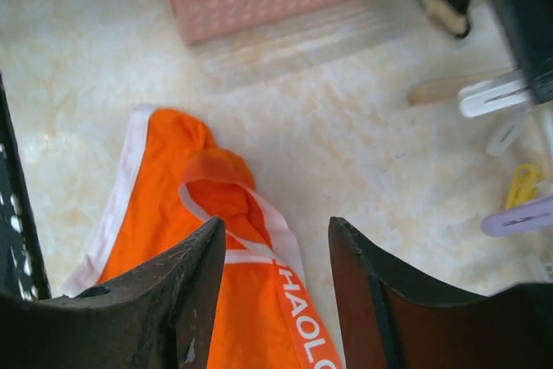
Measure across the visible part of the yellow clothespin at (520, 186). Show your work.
True size: about 2.3 cm
Edges: (511, 184), (537, 192)
Size in the image = sqrt((537 - 511)^2 + (192 - 184)^2) = 27 px
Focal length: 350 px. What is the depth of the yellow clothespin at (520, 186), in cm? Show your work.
Distance from the camera = focal length * true size / size in the image = 350 * 2.3 / 27 = 29.8 cm
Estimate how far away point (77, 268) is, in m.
0.270
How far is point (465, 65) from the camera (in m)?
0.361
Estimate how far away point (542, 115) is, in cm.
22.4
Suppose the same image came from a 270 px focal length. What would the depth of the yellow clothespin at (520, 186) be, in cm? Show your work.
Distance from the camera = focal length * true size / size in the image = 270 * 2.3 / 27 = 23.0 cm
